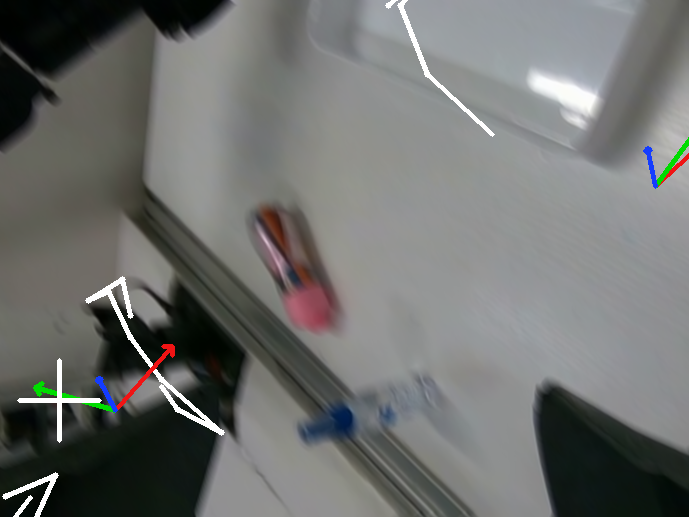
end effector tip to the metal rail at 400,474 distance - 39.1 cm
